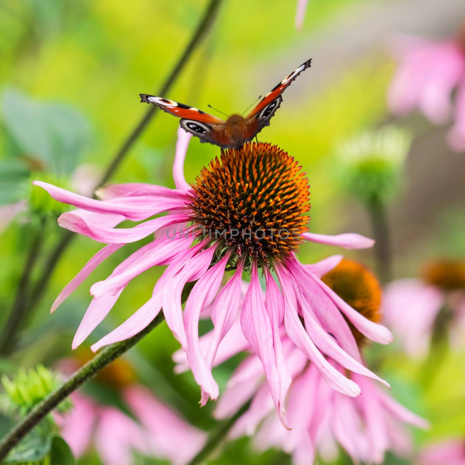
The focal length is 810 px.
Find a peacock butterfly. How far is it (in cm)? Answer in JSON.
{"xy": [233, 123], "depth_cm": 23.6}
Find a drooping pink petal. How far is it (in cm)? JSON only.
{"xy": [262, 338], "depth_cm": 22.0}
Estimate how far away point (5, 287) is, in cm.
34.3
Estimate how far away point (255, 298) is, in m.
0.23
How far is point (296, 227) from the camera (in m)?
0.26
